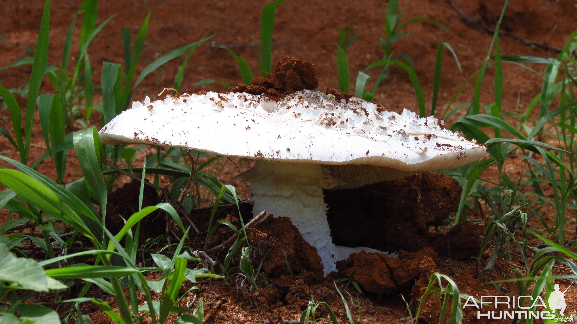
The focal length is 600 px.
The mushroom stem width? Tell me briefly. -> The mushroom stem measures 4.6 centimeters across.
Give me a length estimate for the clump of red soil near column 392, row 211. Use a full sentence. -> Taking its longest dimension, the clump of red soil near column 392, row 211 measures about 8.0 centimeters.
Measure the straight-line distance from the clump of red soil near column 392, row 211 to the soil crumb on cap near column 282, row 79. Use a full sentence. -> The distance separating the clump of red soil near column 392, row 211 and the soil crumb on cap near column 282, row 79 is roughly 10.4 centimeters.
